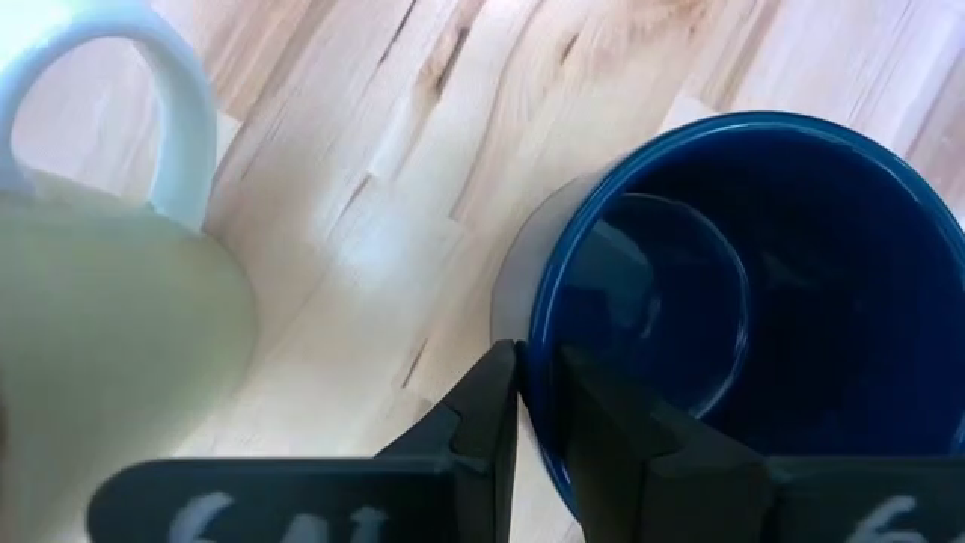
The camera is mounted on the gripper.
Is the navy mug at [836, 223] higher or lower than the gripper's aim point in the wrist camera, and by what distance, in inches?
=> 1 up
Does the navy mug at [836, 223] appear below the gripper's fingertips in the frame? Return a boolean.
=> false
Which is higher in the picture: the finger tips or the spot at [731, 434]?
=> the finger tips
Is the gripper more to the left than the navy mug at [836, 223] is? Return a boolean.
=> true
